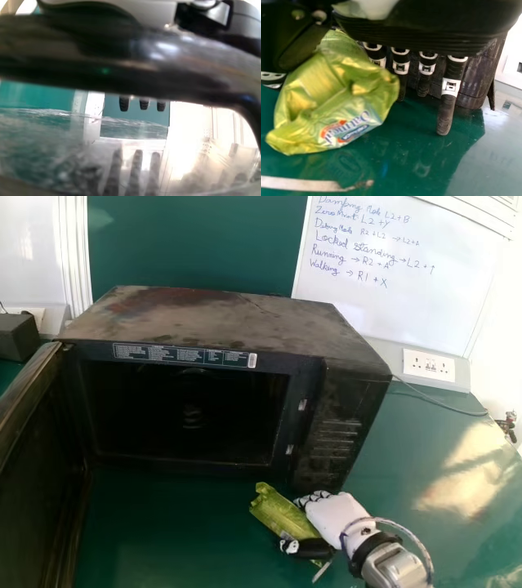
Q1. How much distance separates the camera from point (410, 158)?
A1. About 10.6 cm.

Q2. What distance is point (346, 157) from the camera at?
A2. About 9.6 cm.

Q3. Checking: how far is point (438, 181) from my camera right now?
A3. About 9.0 cm.

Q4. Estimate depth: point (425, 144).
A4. About 12.3 cm.

